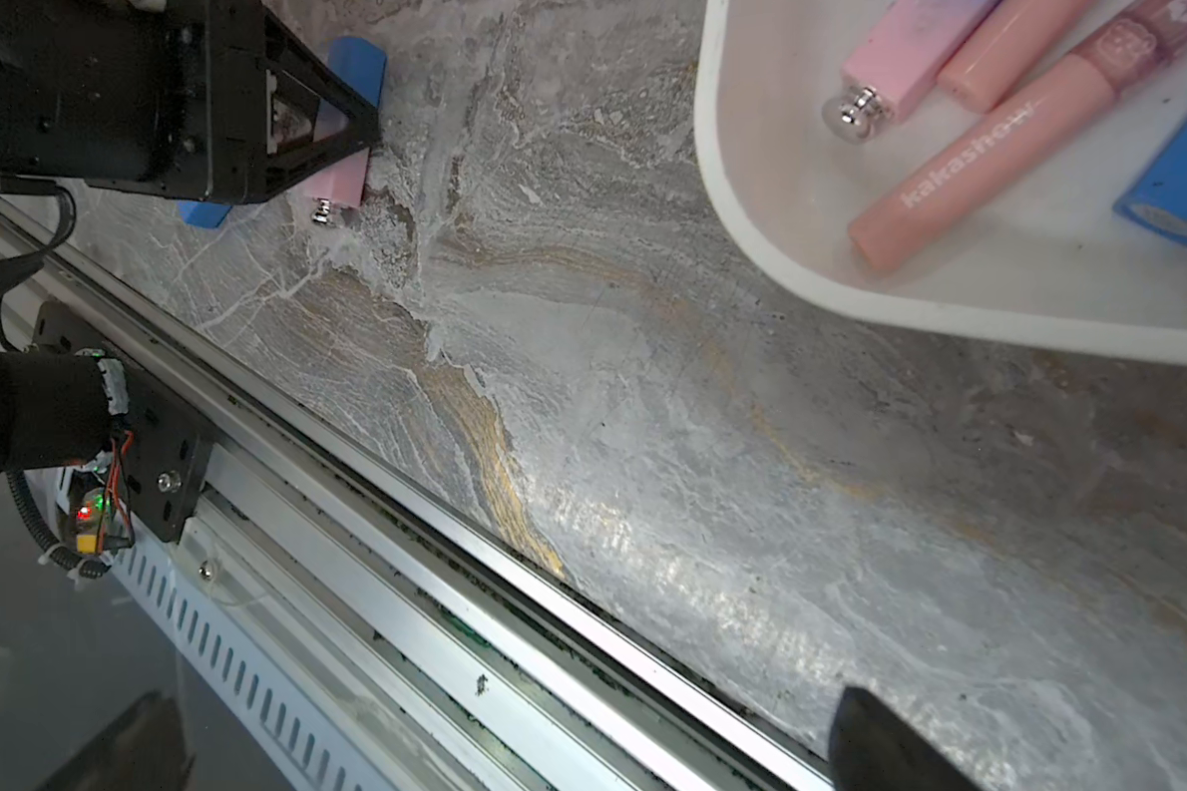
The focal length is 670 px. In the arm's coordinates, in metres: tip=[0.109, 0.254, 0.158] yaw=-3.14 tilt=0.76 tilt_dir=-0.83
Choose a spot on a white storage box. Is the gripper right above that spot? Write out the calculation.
White storage box: at (714, 68)
Where the gripper would land: (762, 549)
Gap right in the image ≈ 0.006 m, ignoring height (the point only appears left of the landing spot because of the viewpoint)
Gap up in the image ≈ 0.122 m
Image right, in the arm's axes = (cos(yaw), sin(yaw)) = (cos(-3.14), sin(-3.14)) = (-1.000, -0.002)
Image up, in the arm's axes = (-sin(yaw), cos(yaw)) = (0.002, -1.000)
Move = gap right × image right + gap up × image up = 0.006 × (-1.000, -0.002) + 0.122 × (0.002, -1.000) = (-0.006, -0.122) m
Goal = tip + move = (0.109, 0.254) + (-0.006, -0.122) = (0.103, 0.132) m
Distance to move = √((-0.006)² + (-0.122)²) = 0.122 m
Lined up (within 0.02 m)? 0.122 ≥ 0.02, so no
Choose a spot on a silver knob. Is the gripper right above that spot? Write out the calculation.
Silver knob: at (324, 214)
Where the gripper would land: (762, 549)
Gap right in the image ≈ -0.205 m
Gap up in the image ≈ 0.129 m
Image right, in the arm's axes = (cos(yaw), sin(yaw)) = (cos(-3.14), sin(-3.14)) = (-1.000, -0.002)
Image up, in the arm's axes = (-sin(yaw), cos(yaw)) = (0.002, -1.000)
Move = gap right × image right + gap up × image up = -0.205 × (-1.000, -0.002) + 0.129 × (0.002, -1.000) = (0.205, -0.129) m
Goal = tip + move = (0.109, 0.254) + (0.205, -0.129) = (0.314, 0.125) m
Distance to move = √(0.205² + (-0.129)²) = 0.242 m
Lined up (within 0.02 m)? 0.242 ≥ 0.02, so no
